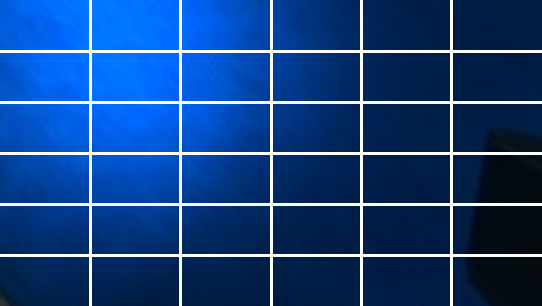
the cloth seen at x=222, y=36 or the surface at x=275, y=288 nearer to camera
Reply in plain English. It looks like the surface at x=275, y=288 is nearer.
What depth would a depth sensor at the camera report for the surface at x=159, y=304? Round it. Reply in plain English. Close to 16cm.
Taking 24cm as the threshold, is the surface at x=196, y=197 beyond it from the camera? nope
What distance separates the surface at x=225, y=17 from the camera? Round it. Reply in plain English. The surface at x=225, y=17 sits about 21cm away.
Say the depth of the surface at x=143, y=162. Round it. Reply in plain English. I'd say 18cm.
